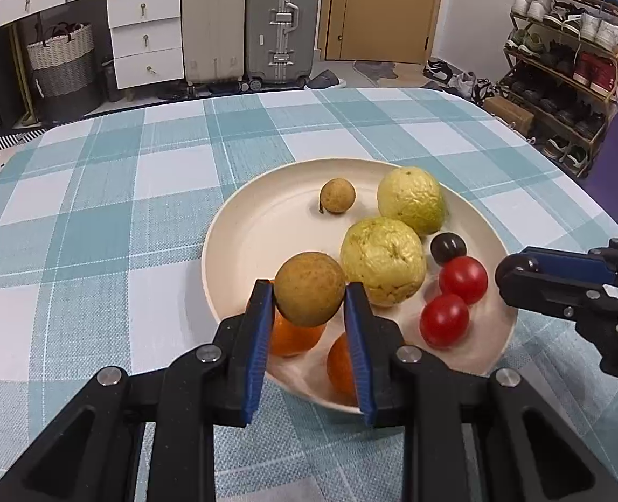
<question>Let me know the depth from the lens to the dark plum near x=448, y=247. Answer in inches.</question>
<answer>9.0 in</answer>
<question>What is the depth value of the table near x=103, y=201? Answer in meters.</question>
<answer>0.268 m</answer>
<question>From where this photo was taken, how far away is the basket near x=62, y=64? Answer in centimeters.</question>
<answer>112.4 cm</answer>
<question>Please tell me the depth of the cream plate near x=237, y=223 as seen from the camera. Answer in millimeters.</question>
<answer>241 mm</answer>
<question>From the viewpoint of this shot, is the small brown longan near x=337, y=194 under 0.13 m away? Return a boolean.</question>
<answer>False</answer>
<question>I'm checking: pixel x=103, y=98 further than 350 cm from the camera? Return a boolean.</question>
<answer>False</answer>
